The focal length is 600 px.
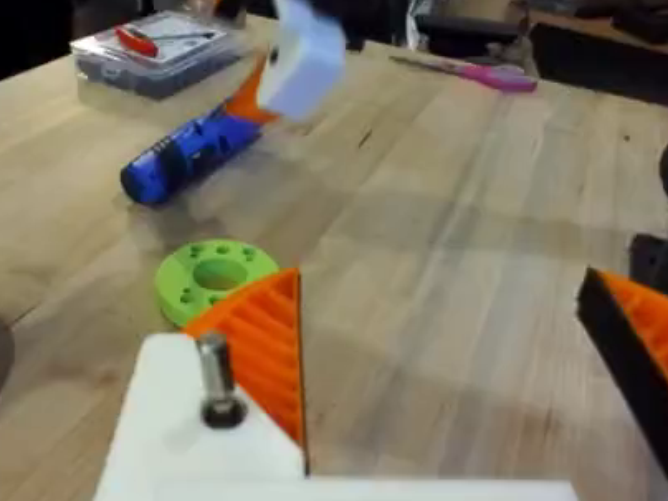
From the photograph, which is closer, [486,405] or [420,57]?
[486,405]

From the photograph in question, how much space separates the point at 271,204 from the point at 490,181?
23.3cm

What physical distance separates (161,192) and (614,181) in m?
0.470

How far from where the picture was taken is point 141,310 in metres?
0.409

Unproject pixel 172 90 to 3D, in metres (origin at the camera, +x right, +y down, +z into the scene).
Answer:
(-0.192, -0.190, 0.712)

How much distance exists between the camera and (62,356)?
1.204 feet

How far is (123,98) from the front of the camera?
0.690 m

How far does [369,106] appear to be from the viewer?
2.459 feet

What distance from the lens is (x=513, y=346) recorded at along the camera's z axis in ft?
1.401

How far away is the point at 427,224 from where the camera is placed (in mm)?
544

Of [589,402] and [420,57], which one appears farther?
[420,57]

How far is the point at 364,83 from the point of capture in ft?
2.661

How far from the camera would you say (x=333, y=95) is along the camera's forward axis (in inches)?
30.18

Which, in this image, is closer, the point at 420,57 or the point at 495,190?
the point at 495,190

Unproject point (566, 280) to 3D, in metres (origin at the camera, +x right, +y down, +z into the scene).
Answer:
(0.188, 0.025, 0.501)

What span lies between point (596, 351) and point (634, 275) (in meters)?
0.104

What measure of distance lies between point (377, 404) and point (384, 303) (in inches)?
3.82
